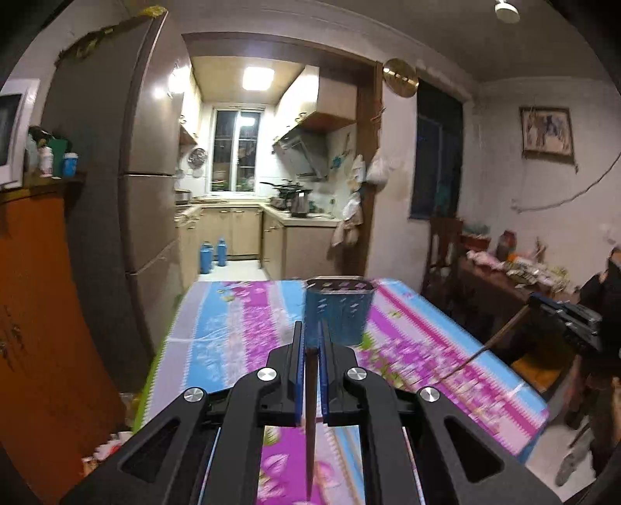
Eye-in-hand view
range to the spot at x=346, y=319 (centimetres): 49
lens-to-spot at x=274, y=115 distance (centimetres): 302
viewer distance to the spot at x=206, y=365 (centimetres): 41
